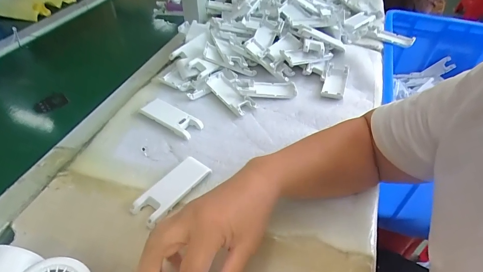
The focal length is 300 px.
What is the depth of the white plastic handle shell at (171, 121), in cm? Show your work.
Edge pixels: (152, 101), (201, 129)
Real span: about 8.8 cm
Span in the image = sqrt((201 - 152)^2 + (129 - 101)^2) = 56 px
Distance = focal length * real span / span in the image = 300 * 8.8 / 56 = 47.1 cm
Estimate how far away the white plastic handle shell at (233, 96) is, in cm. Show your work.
Edge pixels: (207, 79), (244, 114)
Real span: about 8.8 cm
Span in the image = sqrt((244 - 207)^2 + (114 - 79)^2) = 51 px
Distance = focal length * real span / span in the image = 300 * 8.8 / 51 = 51.8 cm
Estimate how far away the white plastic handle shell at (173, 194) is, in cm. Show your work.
Edge pixels: (134, 214), (193, 157)
Real span: about 10.2 cm
Span in the image = sqrt((193 - 134)^2 + (214 - 157)^2) = 82 px
Distance = focal length * real span / span in the image = 300 * 10.2 / 82 = 37.3 cm
